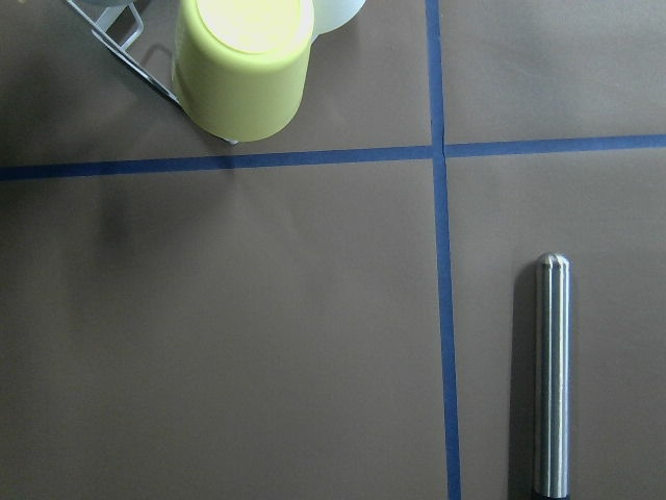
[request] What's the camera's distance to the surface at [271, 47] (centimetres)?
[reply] ~20.5 centimetres
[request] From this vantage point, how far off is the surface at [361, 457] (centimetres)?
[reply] ~36.5 centimetres
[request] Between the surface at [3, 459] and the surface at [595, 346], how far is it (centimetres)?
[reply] ~45.8 centimetres
